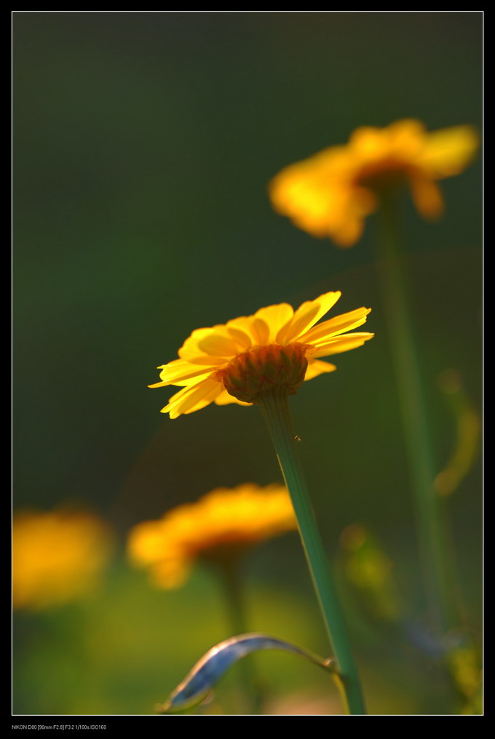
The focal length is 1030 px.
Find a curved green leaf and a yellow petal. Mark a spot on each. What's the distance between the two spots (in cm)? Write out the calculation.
Curved green leaf: pixel (223, 662), depth ~ 16.8 cm
Yellow petal: pixel (335, 326), depth ~ 18.8 cm
Difference in the image plane ~ 5.9 cm
Depth difference = 18.8 - 16.8 = 2.0 cm
Distance = sqrt(difference in the image plane**2 + depth difference**2) = sqrt(5.9**2 + 2.0**2) = 6.2 cm
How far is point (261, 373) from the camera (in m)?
0.193
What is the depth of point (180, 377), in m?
0.189
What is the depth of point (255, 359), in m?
0.194
